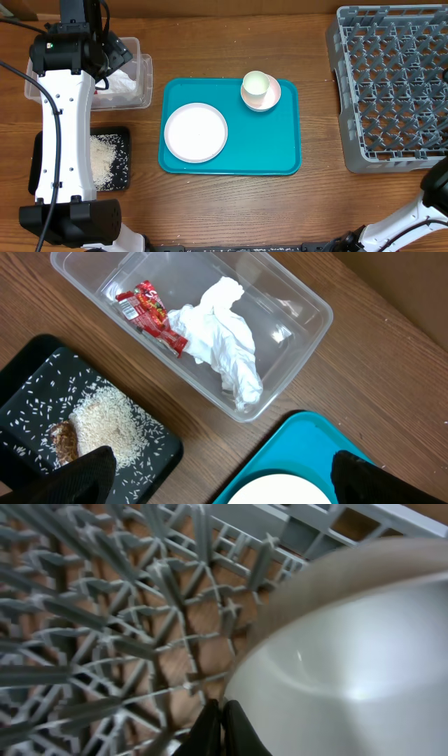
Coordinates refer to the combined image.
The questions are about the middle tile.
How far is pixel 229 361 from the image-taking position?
1.020ft

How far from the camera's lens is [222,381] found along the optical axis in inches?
14.49

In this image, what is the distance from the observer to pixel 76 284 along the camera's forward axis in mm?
278

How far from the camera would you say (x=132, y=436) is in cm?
34.8

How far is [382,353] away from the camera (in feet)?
1.32

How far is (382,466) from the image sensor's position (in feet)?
1.25

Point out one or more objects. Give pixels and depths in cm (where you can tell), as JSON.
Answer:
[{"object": "brown scrap", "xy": [64, 441], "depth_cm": 32.3}, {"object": "black tray", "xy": [35, 378], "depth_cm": 34.6}, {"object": "red wrapper", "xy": [151, 315], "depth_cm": 34.9}, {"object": "clear tub", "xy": [307, 300]}, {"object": "crumpled white napkin", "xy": [224, 343], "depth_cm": 31.9}]

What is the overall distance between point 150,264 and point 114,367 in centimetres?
18.2

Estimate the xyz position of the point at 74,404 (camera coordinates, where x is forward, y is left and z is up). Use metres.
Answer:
(0.346, 0.231, -0.039)

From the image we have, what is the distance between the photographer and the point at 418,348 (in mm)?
409

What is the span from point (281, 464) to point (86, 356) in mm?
358

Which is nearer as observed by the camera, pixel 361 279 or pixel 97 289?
pixel 97 289

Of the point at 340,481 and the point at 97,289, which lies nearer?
the point at 340,481

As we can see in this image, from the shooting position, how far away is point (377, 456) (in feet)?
1.26

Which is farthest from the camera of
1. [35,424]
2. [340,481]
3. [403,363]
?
[403,363]

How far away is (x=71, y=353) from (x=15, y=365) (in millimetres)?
77

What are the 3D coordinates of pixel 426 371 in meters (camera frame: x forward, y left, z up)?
(0.406, -0.364, 0.014)

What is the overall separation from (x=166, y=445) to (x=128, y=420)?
0.07 meters
